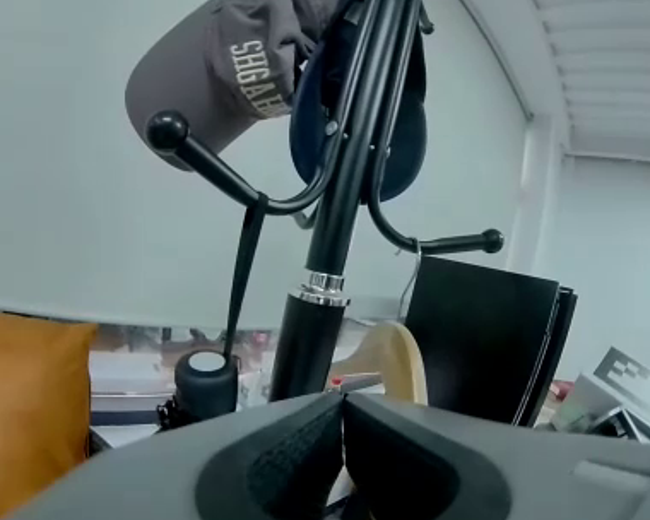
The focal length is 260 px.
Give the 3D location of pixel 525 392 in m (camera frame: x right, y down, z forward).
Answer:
(0.444, 0.294, 0.438)

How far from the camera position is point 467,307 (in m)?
0.58

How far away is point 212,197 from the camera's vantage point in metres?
0.57

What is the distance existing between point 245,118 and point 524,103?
2.61 metres

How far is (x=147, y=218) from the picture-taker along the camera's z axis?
1.629ft

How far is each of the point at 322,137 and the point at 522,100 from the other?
8.324 ft

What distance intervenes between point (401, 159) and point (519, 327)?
0.49m

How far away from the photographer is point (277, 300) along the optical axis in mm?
708

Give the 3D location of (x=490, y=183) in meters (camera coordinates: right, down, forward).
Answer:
(1.050, -0.500, 1.442)

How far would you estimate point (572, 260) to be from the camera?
209.4cm

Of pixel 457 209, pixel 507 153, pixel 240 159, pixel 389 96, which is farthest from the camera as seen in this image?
pixel 507 153

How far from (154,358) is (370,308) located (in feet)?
2.79

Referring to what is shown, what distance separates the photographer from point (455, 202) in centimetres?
120.3

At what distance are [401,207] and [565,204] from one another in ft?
8.93

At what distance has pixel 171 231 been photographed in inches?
20.90

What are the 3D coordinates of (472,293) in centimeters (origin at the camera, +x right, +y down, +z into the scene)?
(36.1, 8.0, 57.0)

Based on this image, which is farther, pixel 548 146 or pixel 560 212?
pixel 560 212

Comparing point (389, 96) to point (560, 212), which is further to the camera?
point (560, 212)

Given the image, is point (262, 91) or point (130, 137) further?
point (130, 137)

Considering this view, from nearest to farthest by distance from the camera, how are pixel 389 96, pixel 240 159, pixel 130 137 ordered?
pixel 389 96 → pixel 130 137 → pixel 240 159

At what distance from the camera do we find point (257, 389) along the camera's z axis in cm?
69.4

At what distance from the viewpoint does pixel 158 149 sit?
0.11 meters

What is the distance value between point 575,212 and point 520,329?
2.93 metres
